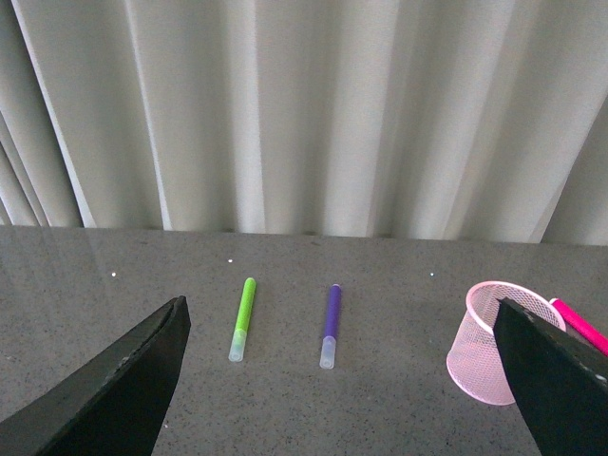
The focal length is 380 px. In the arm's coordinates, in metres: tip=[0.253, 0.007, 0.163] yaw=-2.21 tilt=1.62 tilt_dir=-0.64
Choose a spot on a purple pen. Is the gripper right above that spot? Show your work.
Purple pen: pixel (328, 351)
Where the gripper would land: below the picture
Gap right in the picture ≈ 0.027 m
Gap up in the picture ≈ 0.245 m
Picture right, in the arm's axes = (cos(yaw), sin(yaw)) = (cos(-2.21), sin(-2.21)) = (-0.597, -0.803)
Picture up, in the arm's axes = (-sin(yaw), cos(yaw)) = (0.803, -0.597)
Move = gap right * picture right + gap up * picture up = 0.027 * (-0.597, -0.803) + 0.245 * (0.803, -0.597) = (0.181, -0.168) m
Goal = tip + move = (0.253, 0.007) + (0.181, -0.168) = (0.434, -0.161) m
Length of the move = sqrt(0.181^2 + (-0.168)^2) = 0.247 m
Lined up (within 0.02 m)? 0.247 >= 0.02, so no
